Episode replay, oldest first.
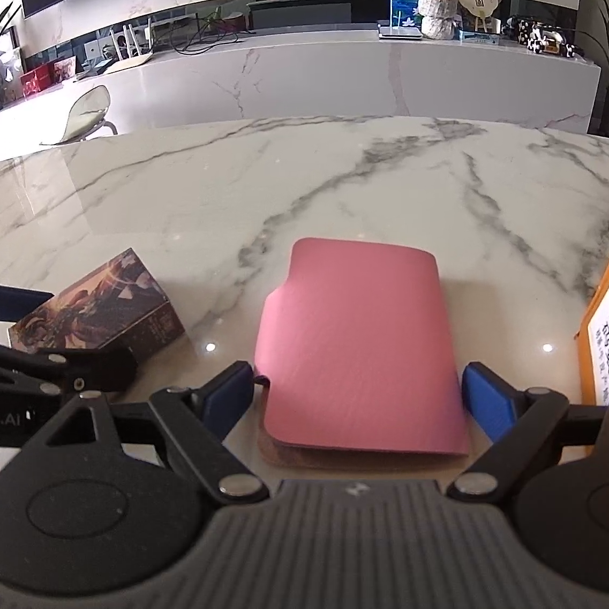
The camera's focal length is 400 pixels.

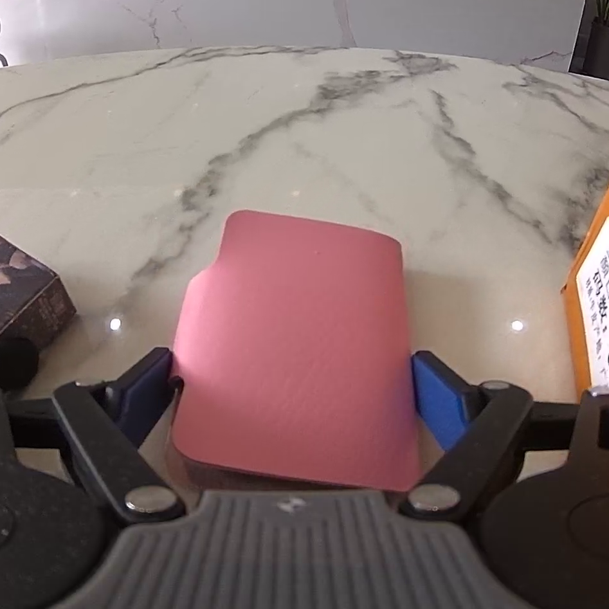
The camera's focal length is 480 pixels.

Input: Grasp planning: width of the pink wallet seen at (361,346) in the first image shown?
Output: 7.7cm
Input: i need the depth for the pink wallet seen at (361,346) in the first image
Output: 14.7cm
